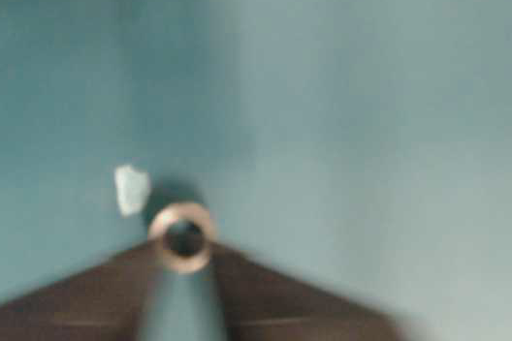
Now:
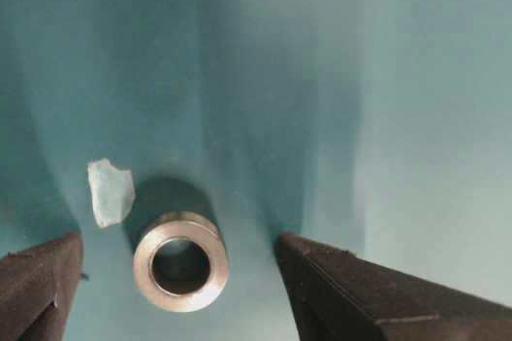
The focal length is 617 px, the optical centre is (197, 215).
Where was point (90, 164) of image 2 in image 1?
[116, 170]
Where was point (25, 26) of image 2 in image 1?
[67, 76]
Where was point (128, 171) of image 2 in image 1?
[145, 173]
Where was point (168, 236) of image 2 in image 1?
[174, 219]
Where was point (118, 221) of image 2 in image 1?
[138, 210]
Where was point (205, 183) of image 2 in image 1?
[199, 179]
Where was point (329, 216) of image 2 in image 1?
[291, 198]
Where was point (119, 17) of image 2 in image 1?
[132, 66]
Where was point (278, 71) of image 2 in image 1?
[245, 96]
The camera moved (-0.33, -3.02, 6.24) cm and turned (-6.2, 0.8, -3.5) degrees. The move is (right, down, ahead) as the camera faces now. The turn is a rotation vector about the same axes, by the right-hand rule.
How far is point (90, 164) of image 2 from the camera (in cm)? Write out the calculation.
In image 1: (116, 170)
Lens distortion: small
Without the rotation = (116, 170) rotated by (6.2, -0.8, 3.5) degrees = (111, 97)
Disparity in y = 97 − 164 = -67 px
Pixels from centre = 97 − 215 = -118 px
Depth = (focal length × move down − pixels from centre × move ahead) ÷ disparity = (617 × (-3.02) − (-118) × 6.24) ÷ (-67) = (-1863.34 − (-736.32)) ÷ (-67) = -1127.02 ÷ (-67) = 16.8 cm
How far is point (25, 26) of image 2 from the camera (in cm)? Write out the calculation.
In image 1: (67, 76)
Lens distortion: small
Without the rotation = (67, 76) rotated by (6.2, -0.8, 3.5) degrees = (65, -5)
Disparity in x = 65 − 25 = 40 px
Pixels from centre = 65 − 197 = -132 px
Depth = (focal length × move right − pixels from centre × move ahead) ÷ disparity = (617 × (-0.33) − (-132) × 6.24) ÷ 40 = (-203.61 − (-823.68)) ÷ 40 = 620.07 ÷ 40 = 15.5 cm
